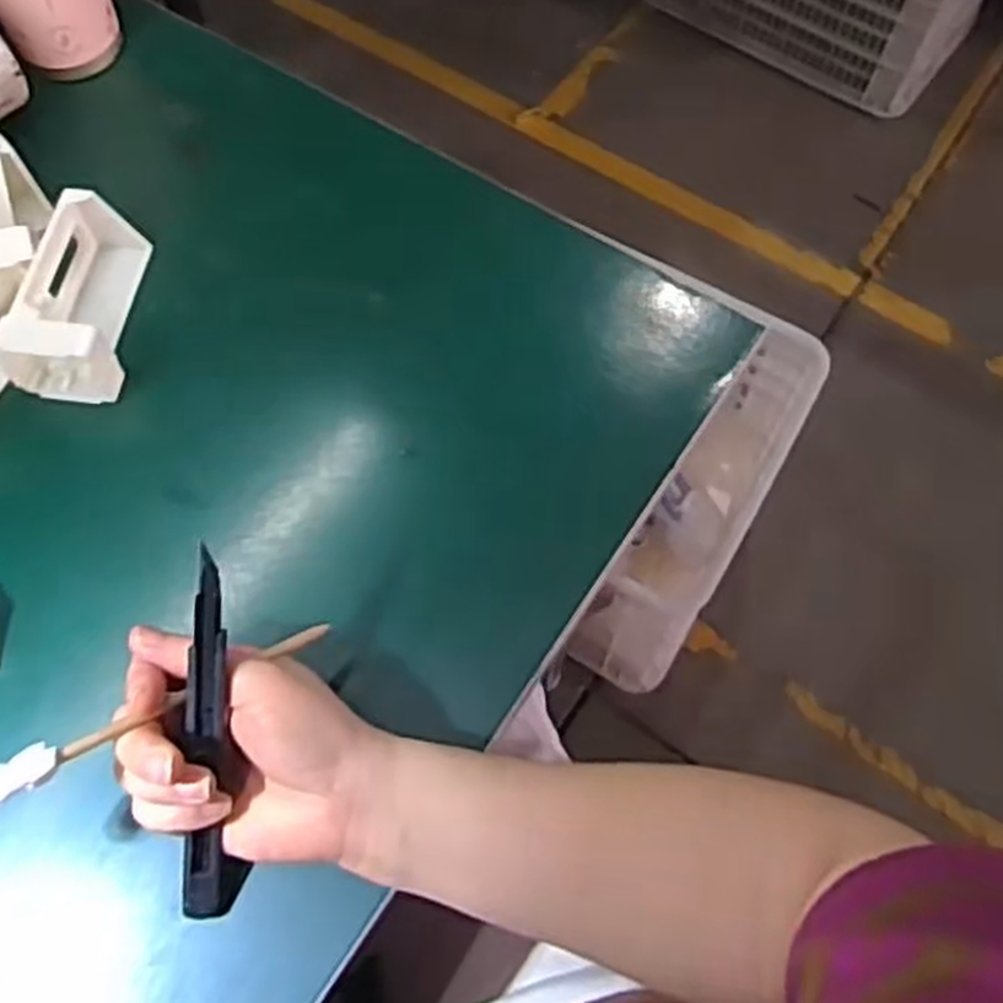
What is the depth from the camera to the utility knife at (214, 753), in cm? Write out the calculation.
Opposite edges: (210, 551), (210, 920)
Real size across the view: about 14.9 cm
Size in the image = 920 - 551 = 369 px
Focal length: about 990 px
Distance from the camera = focal length * real size / size in the image = 990 * 14.9 / 369 = 40.0 cm
